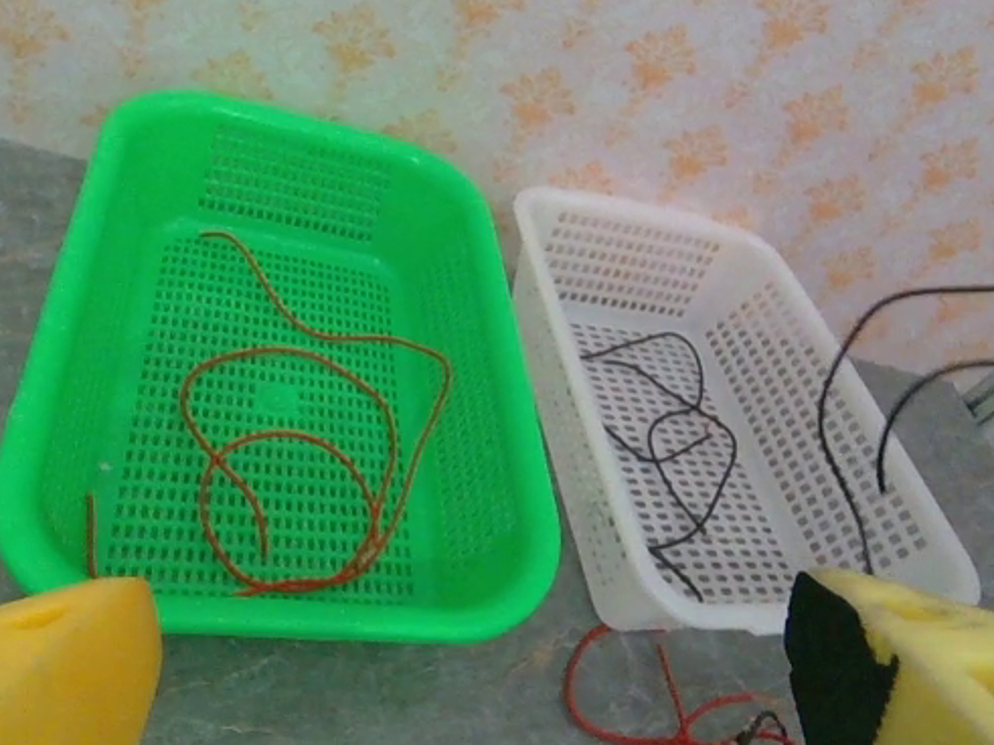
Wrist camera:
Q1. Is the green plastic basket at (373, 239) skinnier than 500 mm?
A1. yes

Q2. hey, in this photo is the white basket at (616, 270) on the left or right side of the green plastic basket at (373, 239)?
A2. right

